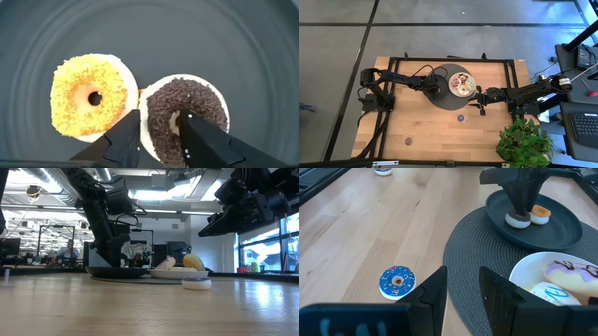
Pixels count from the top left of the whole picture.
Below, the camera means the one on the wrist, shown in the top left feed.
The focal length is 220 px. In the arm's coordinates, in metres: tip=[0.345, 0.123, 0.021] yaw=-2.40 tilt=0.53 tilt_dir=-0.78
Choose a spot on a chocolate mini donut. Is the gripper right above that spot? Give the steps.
Chocolate mini donut: at (185, 96)
Going straight down, the gripper lands at: (153, 119)
Error right in the picture ≈ 0.015 m
Error up in the picture ≈ 0.012 m
Picture right, in the arm's axes = (cos(yaw), sin(yaw)) = (cos(-2.40), sin(-2.40)) = (-0.737, -0.675)
Picture up, in the arm's axes = (-sin(yaw), cos(yaw)) = (0.675, -0.737)
Move = error right × picture right + error up × picture up = 0.015 × (-0.737, -0.675) + 0.012 × (0.675, -0.737) = (-0.003, -0.019) m
Goal = tip + move = (0.345, 0.123) + (-0.003, -0.019) = (0.342, 0.104) m
Distance to move = √((-0.003)² + (-0.019)²) = 0.019 m
Lined up (within 0.02 m)? 0.019 < 0.02, so yes
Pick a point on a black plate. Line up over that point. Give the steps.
Black plate: at (1, 60)
Going straight down, the gripper lands at: (153, 119)
Error right in the picture ≈ -0.083 m
Error up in the picture ≈ 0.032 m
Picture right, in the arm's axes = (cos(yaw), sin(yaw)) = (cos(-2.40), sin(-2.40)) = (-0.737, -0.675)
Picture up, in the arm's axes = (-sin(yaw), cos(yaw)) = (0.675, -0.737)
Move = error right × picture right + error up × picture up = -0.083 × (-0.737, -0.675) + 0.032 × (0.675, -0.737) = (0.083, 0.032) m
Goal = tip + move = (0.345, 0.123) + (0.083, 0.032) = (0.428, 0.155) m
Distance to move = √(0.083² + 0.032²) = 0.089 m
Lined up before the move (within 0.02 m)? 0.089 ≥ 0.02, so no
